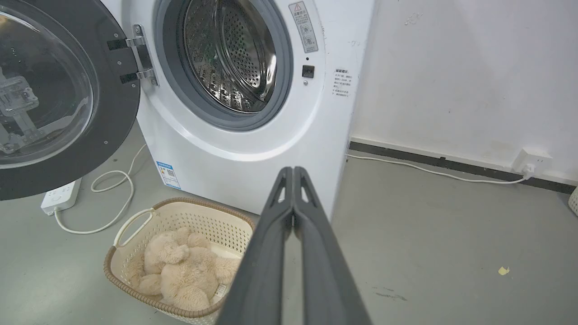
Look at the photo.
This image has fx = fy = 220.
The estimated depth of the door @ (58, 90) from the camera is 39.4 centimetres.
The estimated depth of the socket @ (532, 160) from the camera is 77.2 centimetres.
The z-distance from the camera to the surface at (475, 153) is 86.6 centimetres.
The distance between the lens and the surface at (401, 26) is 72.8 centimetres.
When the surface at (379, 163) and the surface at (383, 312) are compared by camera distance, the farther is the surface at (379, 163).
